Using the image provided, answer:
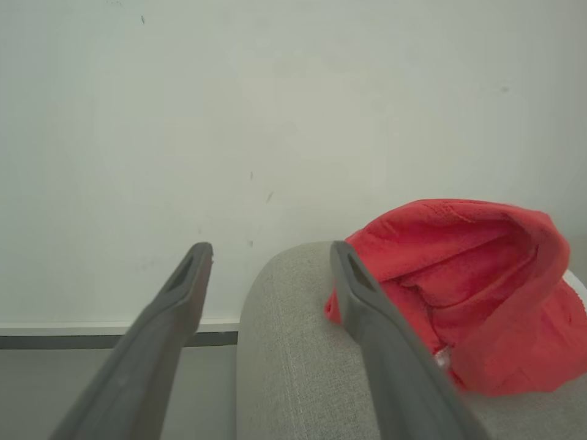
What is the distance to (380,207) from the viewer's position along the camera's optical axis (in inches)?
21.31

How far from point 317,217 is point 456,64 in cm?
31.5

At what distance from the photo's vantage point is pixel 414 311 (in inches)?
7.85

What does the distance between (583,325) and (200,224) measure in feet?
1.56

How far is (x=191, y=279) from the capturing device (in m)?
0.09

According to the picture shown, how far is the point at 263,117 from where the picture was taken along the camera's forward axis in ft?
1.50

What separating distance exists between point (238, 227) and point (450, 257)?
0.39 meters

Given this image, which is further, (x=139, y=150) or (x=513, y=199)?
(x=513, y=199)

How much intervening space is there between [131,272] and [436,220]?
0.52 m

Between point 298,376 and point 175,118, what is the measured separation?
39.2cm

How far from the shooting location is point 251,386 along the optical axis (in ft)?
0.87

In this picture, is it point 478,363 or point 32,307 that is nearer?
point 478,363

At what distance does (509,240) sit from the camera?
0.17 metres

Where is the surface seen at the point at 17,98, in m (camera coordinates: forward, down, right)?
(0.398, -0.172, -0.388)

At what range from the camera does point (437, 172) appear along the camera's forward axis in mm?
531

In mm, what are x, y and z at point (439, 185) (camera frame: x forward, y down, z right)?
(541, -60, 260)

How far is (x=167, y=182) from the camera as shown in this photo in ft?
1.55

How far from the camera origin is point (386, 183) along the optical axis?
0.53 meters

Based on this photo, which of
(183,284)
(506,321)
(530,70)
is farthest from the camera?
(530,70)

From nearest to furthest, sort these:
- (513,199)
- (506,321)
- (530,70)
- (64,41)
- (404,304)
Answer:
(506,321) < (404,304) < (64,41) < (530,70) < (513,199)

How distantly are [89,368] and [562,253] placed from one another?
27.49 inches

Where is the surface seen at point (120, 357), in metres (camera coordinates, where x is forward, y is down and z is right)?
(0.063, 0.031, -0.039)

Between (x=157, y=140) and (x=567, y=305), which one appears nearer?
(x=567, y=305)
